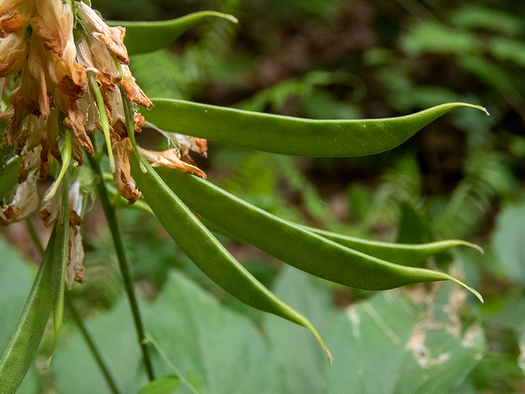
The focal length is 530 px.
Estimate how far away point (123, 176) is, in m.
0.089
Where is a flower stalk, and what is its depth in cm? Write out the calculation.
Position in the image: (123, 263)
Endpoints: (89, 155), (153, 379)
Apparent span = sqrt((153 - 89)^2 + (379 - 155)^2) = 233 px
True span ≈ 4.7 cm
Distance = focal length * true span / apparent span = 530 * 4.7 / 233 = 10.7 cm
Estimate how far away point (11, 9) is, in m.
0.084
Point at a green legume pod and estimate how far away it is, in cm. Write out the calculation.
Position in the image: (290, 130)
Endpoints: (146, 117), (482, 109)
Apparent span = sqrt((482 - 146)^2 + (117 - 109)^2) = 336 px
True span ≈ 5.9 cm
Distance = focal length * true span / apparent span = 530 * 5.9 / 336 = 9.3 cm
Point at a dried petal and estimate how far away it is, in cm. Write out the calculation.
Position in the image: (68, 64)
Endpoints: (64, 7), (72, 99)
Apparent span = sqrt((72 - 64)^2 + (99 - 7)^2) = 92 px
True span ≈ 1.4 cm
Distance = focal length * true span / apparent span = 530 * 1.4 / 92 = 8.1 cm
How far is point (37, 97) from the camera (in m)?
0.086
